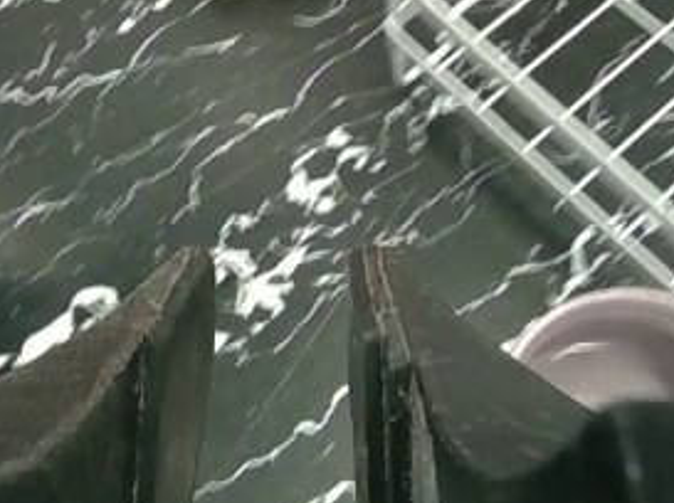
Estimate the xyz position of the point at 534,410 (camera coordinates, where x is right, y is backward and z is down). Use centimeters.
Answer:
(1.7, -8.4, 1.3)

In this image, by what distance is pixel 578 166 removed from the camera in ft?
1.43

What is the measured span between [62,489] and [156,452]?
0.04 m

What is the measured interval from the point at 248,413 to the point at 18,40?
0.23m

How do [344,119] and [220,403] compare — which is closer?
[220,403]

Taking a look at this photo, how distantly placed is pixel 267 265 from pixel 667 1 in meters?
0.23

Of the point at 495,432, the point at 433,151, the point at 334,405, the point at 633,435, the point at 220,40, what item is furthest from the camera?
the point at 220,40

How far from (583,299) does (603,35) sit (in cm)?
18.2

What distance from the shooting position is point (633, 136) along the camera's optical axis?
440 mm

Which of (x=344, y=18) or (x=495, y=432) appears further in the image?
(x=344, y=18)

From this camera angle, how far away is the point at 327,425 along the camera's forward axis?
415 millimetres

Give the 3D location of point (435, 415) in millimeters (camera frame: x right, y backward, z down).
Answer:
(8, -82, 13)

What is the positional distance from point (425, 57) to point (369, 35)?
0.08 m

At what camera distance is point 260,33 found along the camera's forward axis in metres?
0.48

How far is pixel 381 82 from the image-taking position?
1.531 ft

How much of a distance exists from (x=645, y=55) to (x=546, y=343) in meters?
0.18

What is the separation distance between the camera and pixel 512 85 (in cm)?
33.7

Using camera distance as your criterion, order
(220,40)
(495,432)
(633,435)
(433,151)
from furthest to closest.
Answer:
(220,40) → (433,151) → (495,432) → (633,435)

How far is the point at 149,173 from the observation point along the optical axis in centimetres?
46.4

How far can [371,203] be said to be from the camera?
1.464 ft

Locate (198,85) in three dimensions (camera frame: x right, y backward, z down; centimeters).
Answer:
(-6.9, -47.8, -8.3)

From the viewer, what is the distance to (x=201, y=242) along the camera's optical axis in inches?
17.69

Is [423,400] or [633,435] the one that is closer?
[633,435]
